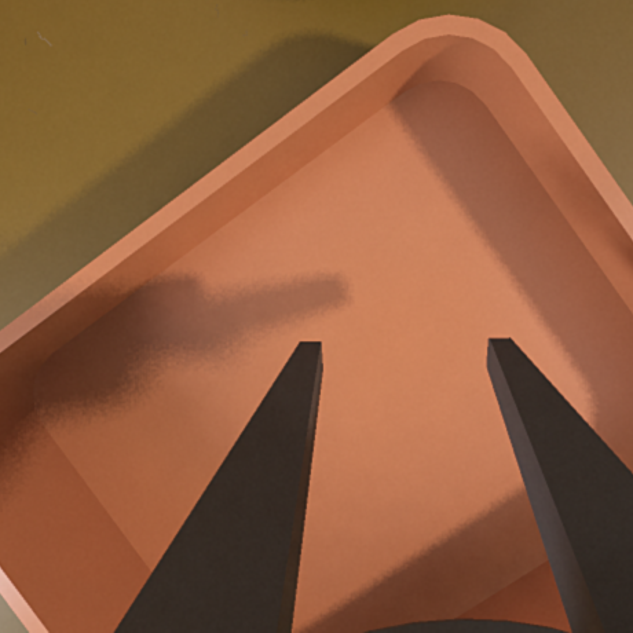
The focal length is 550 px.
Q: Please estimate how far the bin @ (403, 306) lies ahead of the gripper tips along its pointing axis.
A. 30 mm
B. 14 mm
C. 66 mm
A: C
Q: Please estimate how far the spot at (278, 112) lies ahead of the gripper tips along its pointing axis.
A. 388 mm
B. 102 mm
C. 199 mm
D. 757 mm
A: B
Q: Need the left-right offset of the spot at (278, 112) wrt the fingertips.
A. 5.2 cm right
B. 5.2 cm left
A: B
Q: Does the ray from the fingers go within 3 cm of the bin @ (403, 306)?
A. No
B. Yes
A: B
